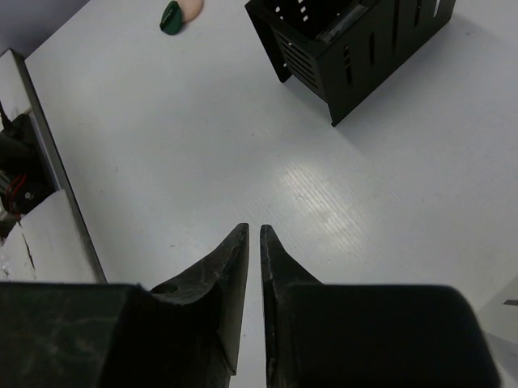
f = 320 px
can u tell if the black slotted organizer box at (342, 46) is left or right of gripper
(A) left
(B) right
B
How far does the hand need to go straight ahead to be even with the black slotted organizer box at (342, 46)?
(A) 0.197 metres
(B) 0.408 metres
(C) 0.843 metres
A
